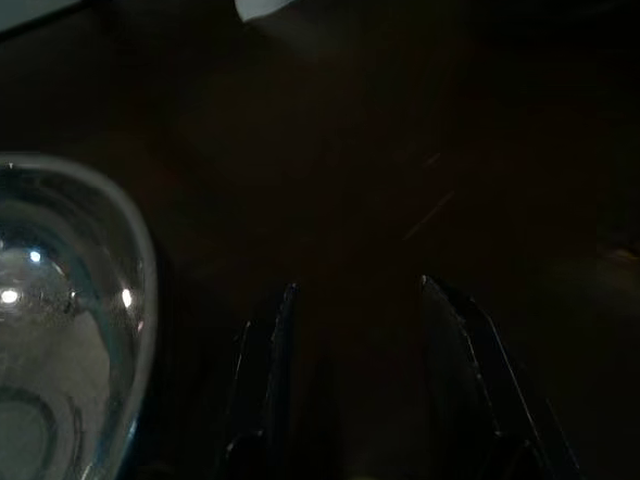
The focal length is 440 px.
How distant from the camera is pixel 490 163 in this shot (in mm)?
173

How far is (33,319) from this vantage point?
150 mm

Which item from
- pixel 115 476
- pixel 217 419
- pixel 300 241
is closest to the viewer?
pixel 217 419

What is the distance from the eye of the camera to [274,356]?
0.078 meters

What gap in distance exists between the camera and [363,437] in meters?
0.113

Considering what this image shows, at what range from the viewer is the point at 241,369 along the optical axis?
0.245 feet

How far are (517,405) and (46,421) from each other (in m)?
0.133

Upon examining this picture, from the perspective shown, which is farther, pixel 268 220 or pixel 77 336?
pixel 268 220

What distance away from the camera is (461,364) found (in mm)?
81

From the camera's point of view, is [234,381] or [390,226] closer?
[234,381]

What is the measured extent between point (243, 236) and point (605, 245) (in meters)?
0.136

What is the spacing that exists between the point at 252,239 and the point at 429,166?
0.261 feet

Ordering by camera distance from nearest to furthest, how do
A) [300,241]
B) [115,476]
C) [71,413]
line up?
1. [115,476]
2. [71,413]
3. [300,241]

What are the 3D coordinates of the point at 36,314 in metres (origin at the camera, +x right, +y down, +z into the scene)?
(-0.096, 0.025, 0.151)

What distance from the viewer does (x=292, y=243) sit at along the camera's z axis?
0.606 ft

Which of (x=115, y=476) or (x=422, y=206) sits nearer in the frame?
(x=115, y=476)

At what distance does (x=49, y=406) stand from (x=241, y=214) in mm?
102

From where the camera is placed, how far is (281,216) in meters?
0.198

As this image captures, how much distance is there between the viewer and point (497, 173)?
168 mm

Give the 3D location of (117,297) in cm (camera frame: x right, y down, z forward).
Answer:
(-6.5, 1.8, 14.4)

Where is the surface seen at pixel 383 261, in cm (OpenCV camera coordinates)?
(2.2, 0.7, 15.4)

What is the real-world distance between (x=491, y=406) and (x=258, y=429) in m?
0.036
